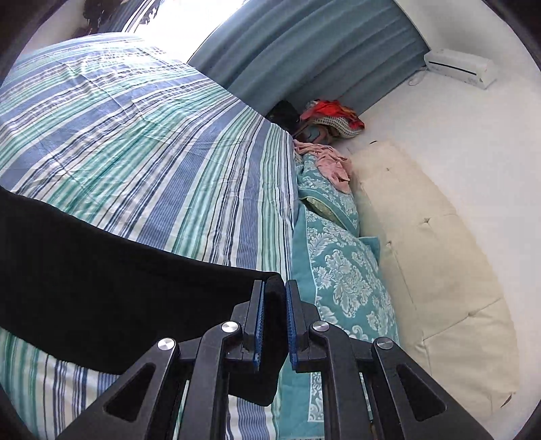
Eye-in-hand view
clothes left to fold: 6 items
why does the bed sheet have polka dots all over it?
the sheet doesn't have polka dots, it has stripes.
The surface at (377, 334) is how far from the camera? (in m)
around 0.397 meters
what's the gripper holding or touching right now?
a piece of black cloth
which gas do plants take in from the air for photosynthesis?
carbon dioxide
The surface at (327, 113) further away than the teal pillows near (342, 271)? Write 1 for yes and 0 for no.
1
quick check: the surface at (431, 148) or the surface at (330, 67) closer to cam?
the surface at (431, 148)
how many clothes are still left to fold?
6 items
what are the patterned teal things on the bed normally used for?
resting your head on
